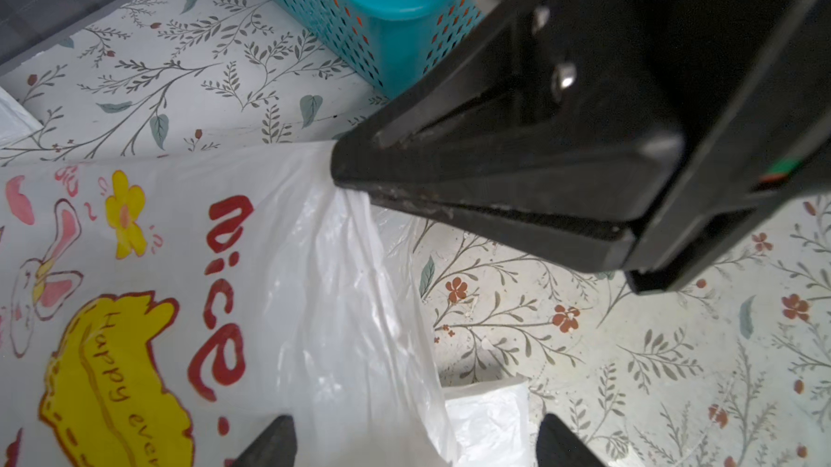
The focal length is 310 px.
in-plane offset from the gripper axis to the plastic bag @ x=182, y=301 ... 8.6 cm to the left and 2.0 cm up
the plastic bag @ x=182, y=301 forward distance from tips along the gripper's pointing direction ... 3.4 cm
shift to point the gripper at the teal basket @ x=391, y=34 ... 1.3 cm to the left and 11.1 cm up
